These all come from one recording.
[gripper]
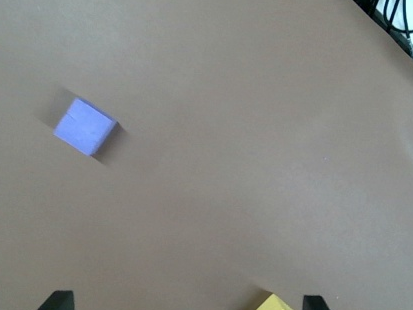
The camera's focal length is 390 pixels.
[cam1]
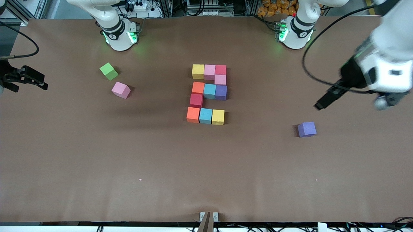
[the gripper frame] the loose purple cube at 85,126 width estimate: 68 millimetres
